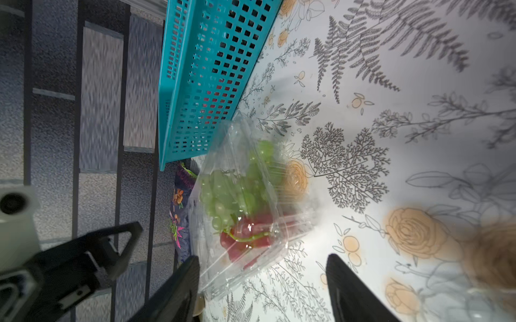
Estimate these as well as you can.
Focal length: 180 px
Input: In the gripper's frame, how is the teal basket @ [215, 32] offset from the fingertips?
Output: Left 5.4 centimetres; up 12.0 centimetres; forward 18.8 centimetres.
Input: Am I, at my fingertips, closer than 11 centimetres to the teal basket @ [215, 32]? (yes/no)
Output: No.
